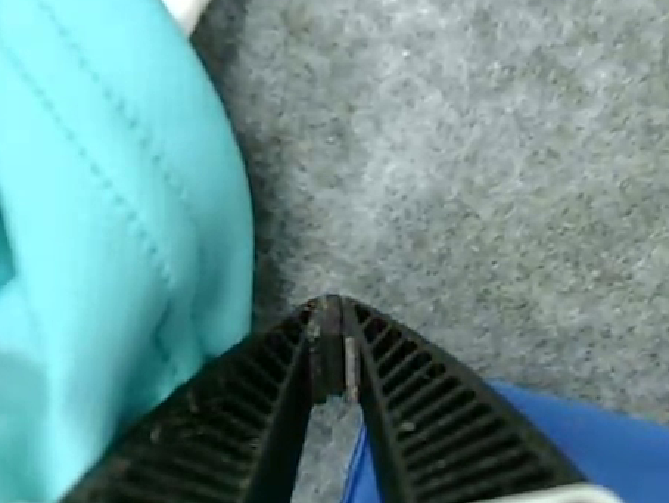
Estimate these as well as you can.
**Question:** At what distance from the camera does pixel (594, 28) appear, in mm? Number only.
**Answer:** 115

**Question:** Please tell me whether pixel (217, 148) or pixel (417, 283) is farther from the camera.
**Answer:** pixel (417, 283)

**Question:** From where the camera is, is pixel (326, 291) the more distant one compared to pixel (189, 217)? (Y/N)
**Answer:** Y.

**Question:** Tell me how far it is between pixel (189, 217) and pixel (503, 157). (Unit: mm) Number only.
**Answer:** 58

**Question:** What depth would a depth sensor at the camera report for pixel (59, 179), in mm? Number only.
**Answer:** 91

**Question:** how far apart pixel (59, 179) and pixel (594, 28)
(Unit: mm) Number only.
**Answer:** 92

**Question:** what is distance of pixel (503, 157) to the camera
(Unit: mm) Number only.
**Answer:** 121

